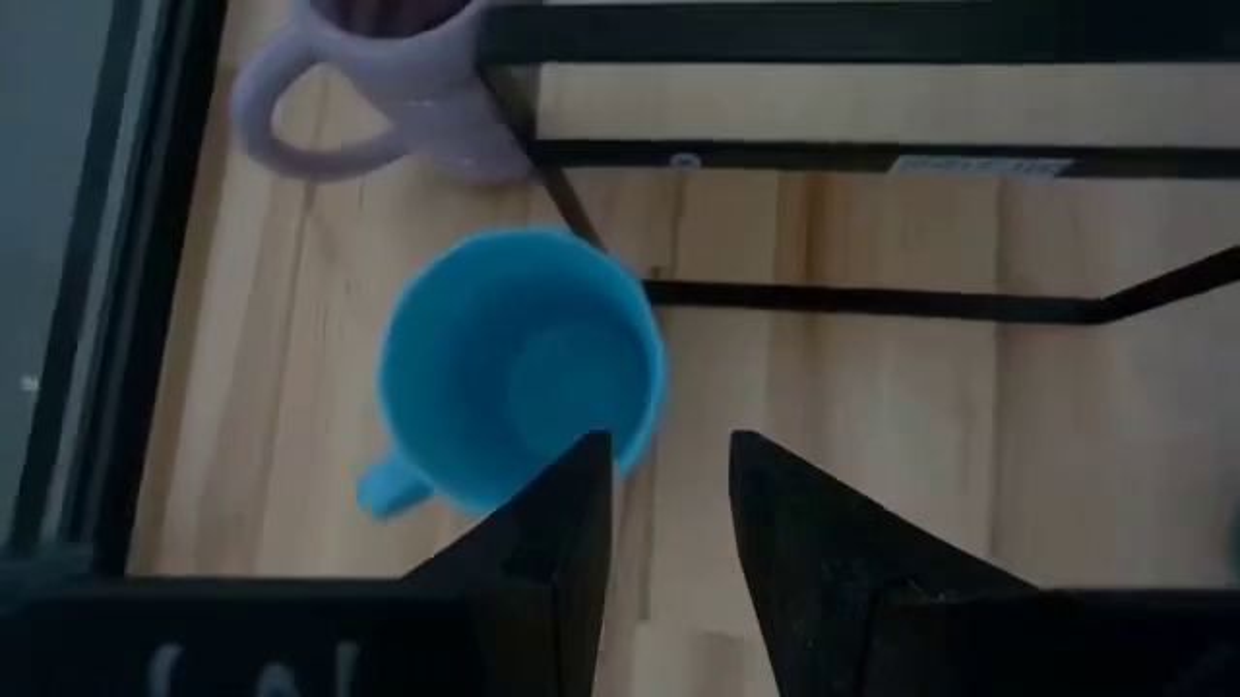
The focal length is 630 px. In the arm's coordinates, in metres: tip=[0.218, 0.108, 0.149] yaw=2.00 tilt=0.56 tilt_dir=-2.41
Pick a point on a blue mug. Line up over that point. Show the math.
Blue mug: pixel (524, 361)
Where the gripper would land: (721, 469)
Gap right in the picture ≈ -0.079 m
Gap up in the picture ≈ 0.045 m
Picture right, in the arm's axes = (cos(yaw), sin(yaw)) = (cos(2.00), sin(2.00)) = (-0.416, 0.909)
Picture up, in the arm's axes = (-sin(yaw), cos(yaw)) = (-0.909, -0.416)
Move = gap right · picture right + gap up · picture up = -0.079 · (-0.416, 0.909) + 0.045 · (-0.909, -0.416) = (-0.008, -0.091) m
Target = tip + move = (0.218, 0.108) + (-0.008, -0.091) = (0.210, 0.017) m
Distance to move = √((-0.008)² + (-0.091)²) = 0.091 m
Lined up to begin with (within 0.02 m)? 0.091 ≥ 0.02, so no
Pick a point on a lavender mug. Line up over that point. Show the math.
Lavender mug: pixel (398, 45)
Where the gripper would land: (721, 469)
Gap right in the picture ≈ -0.092 m
Gap up in the picture ≈ 0.131 m
Picture right, in the arm's axes = (cos(yaw), sin(yaw)) = (cos(2.00), sin(2.00)) = (-0.416, 0.909)
Picture up, in the arm's axes = (-sin(yaw), cos(yaw)) = (-0.909, -0.416)
Move = gap right · picture right + gap up · picture up = -0.092 · (-0.416, 0.909) + 0.131 · (-0.909, -0.416) = (-0.081, -0.138) m
Target = tip + move = (0.218, 0.108) + (-0.081, -0.138) = (0.137, -0.030) m
Distance to move = √((-0.081)² + (-0.138)²) = 0.160 m
Lined up to begin with (within 0.02 m)? 0.160 ≥ 0.02, so no
